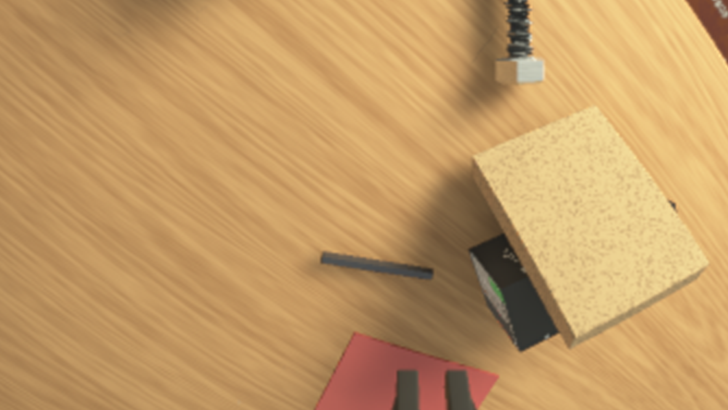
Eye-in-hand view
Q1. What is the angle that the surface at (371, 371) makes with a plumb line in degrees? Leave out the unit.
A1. 90

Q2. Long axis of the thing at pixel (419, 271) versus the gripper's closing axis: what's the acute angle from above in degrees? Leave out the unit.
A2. 14

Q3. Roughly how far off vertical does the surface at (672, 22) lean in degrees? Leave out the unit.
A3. 90

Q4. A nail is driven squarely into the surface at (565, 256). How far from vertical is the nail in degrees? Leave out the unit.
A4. 53

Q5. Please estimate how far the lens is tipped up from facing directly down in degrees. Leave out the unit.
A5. 20

